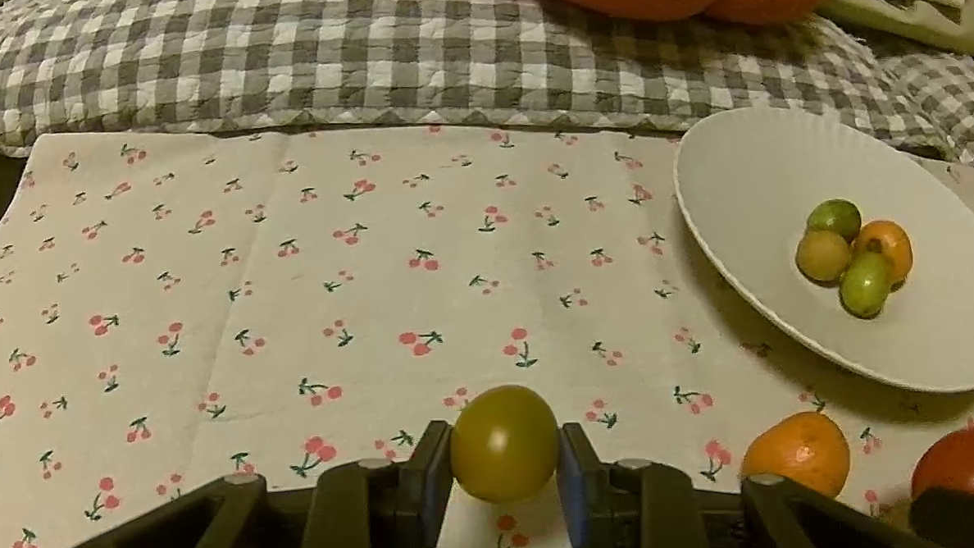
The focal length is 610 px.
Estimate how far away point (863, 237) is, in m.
0.28
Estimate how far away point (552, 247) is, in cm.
28.8
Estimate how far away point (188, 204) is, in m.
0.29
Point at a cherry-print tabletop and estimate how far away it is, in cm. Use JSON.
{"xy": [269, 276], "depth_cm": 26.5}
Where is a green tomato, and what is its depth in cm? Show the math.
Position in the image: (505, 454)
Opposite edges: (505, 385), (505, 504)
Size in pixels = 504 - 385 = 119 px
Physical size: about 2.9 cm
Distance = focal length * physical size / size in pixels = 610 * 2.9 / 119 = 14.9 cm
